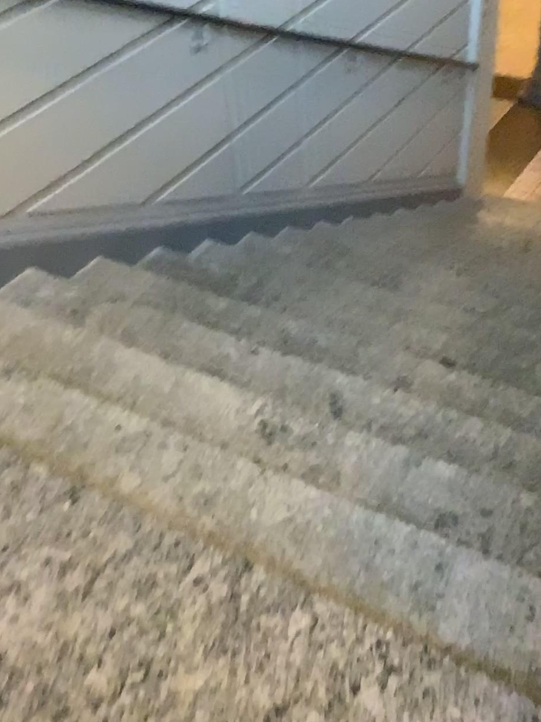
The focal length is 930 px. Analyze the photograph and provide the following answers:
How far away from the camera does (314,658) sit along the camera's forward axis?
4.80ft

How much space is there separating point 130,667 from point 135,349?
4.38 feet

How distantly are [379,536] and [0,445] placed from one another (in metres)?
0.82

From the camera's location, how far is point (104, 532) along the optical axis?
1.71 metres

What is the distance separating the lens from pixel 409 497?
208cm

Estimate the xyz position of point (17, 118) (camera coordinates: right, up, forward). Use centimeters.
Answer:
(-83, 80, 306)

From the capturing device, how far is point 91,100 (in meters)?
3.35

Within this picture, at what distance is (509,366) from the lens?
3162mm

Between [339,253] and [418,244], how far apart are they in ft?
2.36

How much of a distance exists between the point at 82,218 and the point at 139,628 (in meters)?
2.21

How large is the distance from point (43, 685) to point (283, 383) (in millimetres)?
1313

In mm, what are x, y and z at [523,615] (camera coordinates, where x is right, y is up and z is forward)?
(456, -460, 1680)

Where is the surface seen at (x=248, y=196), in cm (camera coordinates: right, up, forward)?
(-11, 79, 446)

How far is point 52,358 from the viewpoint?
2.54 m

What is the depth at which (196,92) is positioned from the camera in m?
3.90

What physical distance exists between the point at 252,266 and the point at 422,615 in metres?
2.41

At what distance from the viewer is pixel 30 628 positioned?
155 centimetres

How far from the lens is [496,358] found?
10.6 ft
